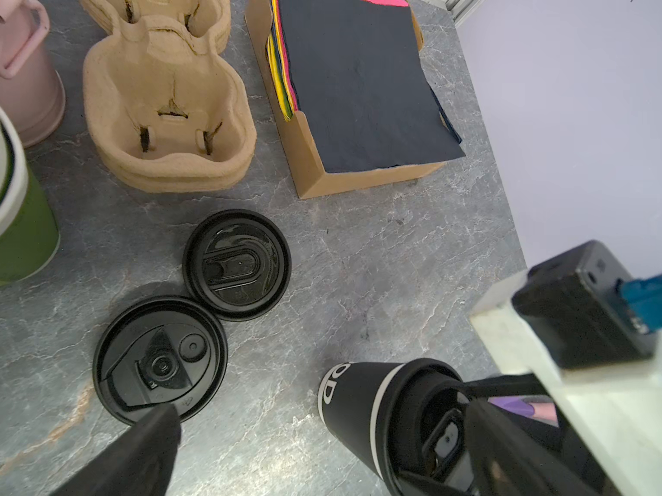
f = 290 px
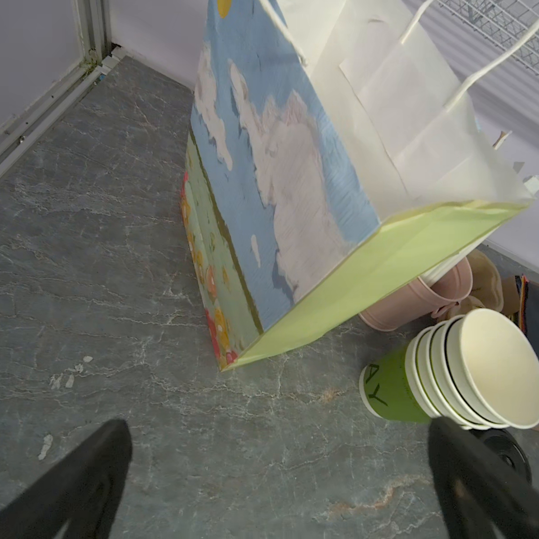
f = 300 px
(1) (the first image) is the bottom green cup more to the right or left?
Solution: left
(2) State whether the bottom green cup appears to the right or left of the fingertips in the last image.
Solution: right
